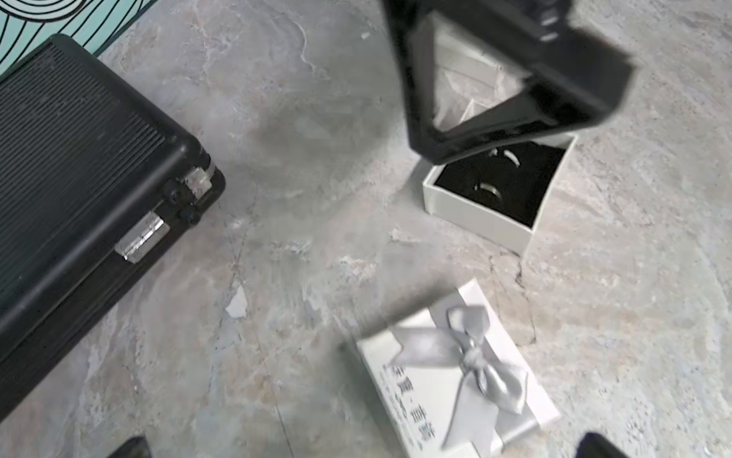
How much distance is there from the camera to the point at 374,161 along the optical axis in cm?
32.9

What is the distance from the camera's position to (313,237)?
31.0 centimetres

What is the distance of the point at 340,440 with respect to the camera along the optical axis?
0.253 m

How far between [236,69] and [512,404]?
347 mm

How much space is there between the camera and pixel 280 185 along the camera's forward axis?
0.334 m

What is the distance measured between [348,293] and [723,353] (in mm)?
213

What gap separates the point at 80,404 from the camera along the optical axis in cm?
28.9

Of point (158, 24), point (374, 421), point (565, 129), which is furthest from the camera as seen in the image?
point (158, 24)

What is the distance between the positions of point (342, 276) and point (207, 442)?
12.2cm

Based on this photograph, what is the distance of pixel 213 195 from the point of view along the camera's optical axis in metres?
0.326

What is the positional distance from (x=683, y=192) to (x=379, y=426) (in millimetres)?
236

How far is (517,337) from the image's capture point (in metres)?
0.259

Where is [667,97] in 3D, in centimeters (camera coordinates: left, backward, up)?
(-21.9, -30.9, 8.9)

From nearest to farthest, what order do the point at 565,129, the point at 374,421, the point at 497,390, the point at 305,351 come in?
the point at 565,129
the point at 497,390
the point at 374,421
the point at 305,351

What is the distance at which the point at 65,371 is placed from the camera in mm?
300

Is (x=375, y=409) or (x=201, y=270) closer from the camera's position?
(x=375, y=409)

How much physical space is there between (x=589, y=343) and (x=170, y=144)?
11.20 inches

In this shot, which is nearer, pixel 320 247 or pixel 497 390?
pixel 497 390

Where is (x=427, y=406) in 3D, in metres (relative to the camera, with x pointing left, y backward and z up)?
(-0.030, -0.215, -0.080)

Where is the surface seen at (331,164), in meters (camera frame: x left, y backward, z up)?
(0.027, -0.334, 0.047)

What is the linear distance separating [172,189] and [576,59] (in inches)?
10.09

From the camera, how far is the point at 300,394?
26.7cm

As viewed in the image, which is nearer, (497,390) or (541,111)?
(541,111)
